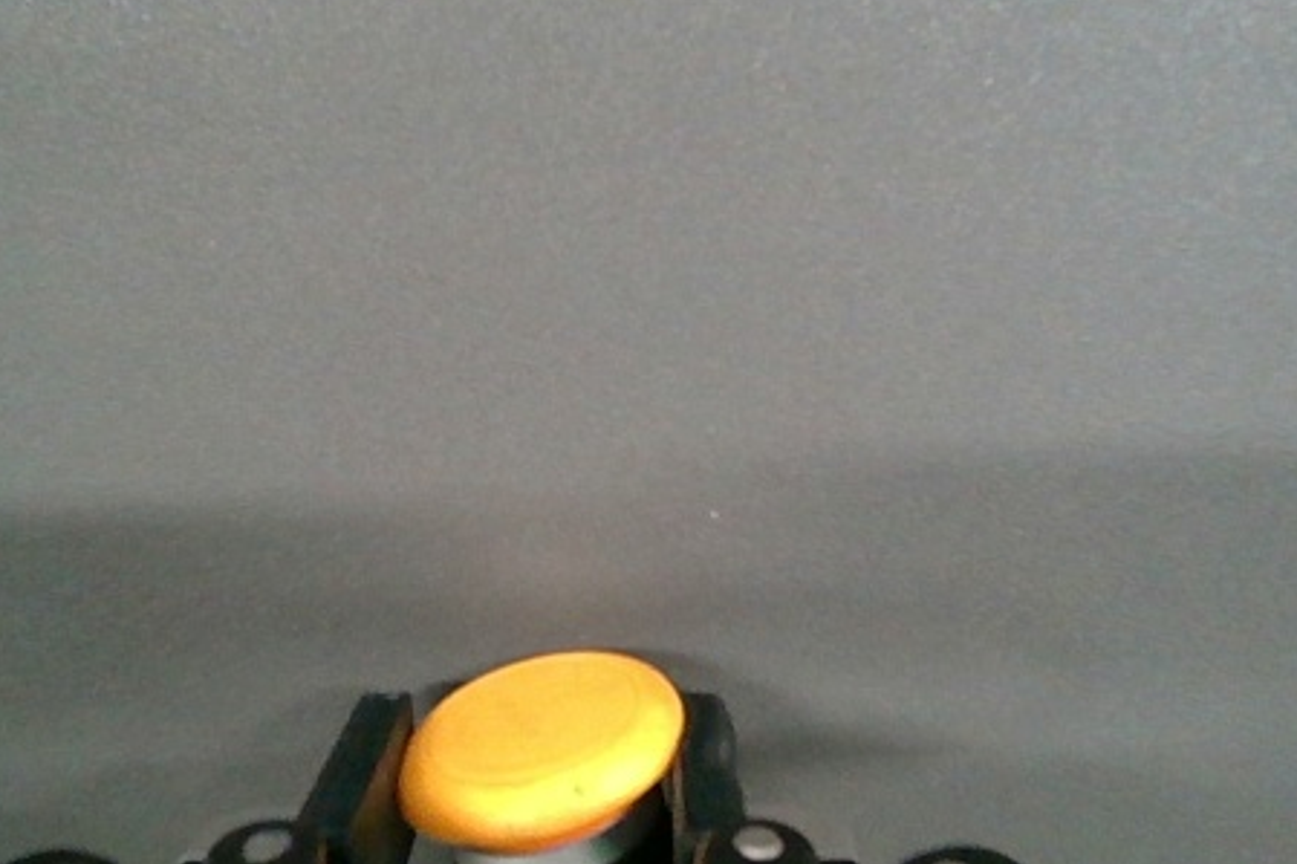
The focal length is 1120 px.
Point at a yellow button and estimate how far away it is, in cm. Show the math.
Pixel: (544, 749)
Edges: (403, 798), (682, 705)
Size in the image = sqrt((682 - 403)^2 + (798 - 705)^2) = 294 px
Physical size: about 3.9 cm
Depth = focal length * physical size / size in the image = 1120 * 3.9 / 294 = 14.9 cm
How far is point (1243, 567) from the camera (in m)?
0.165
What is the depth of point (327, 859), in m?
0.120
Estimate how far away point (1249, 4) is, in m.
0.152
